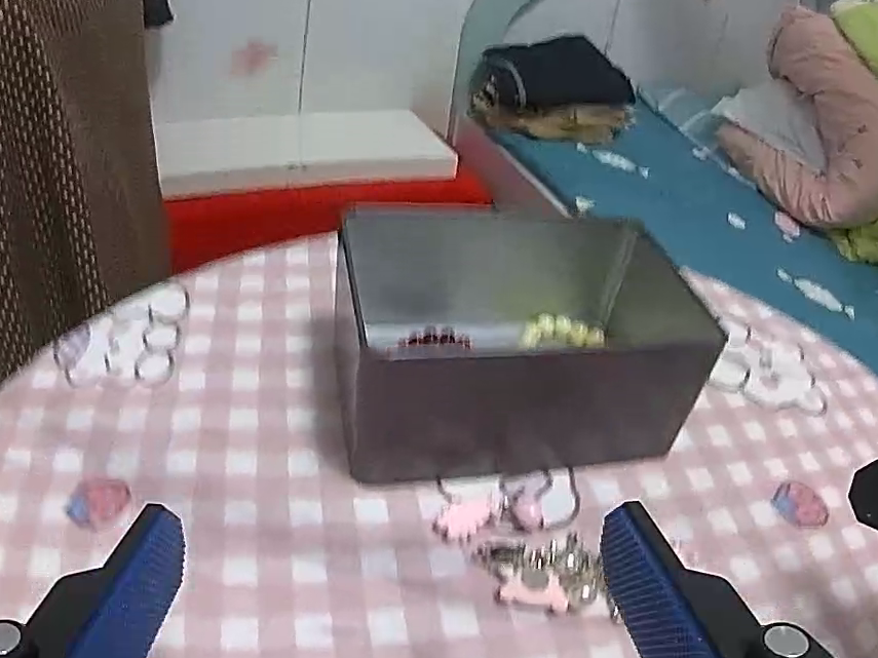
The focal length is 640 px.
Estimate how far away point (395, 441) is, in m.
0.227
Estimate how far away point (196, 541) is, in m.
0.214
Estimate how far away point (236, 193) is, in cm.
116.4
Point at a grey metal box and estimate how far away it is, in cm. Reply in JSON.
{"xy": [494, 404], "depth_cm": 22.2}
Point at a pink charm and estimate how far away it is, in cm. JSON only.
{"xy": [459, 520], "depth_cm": 22.8}
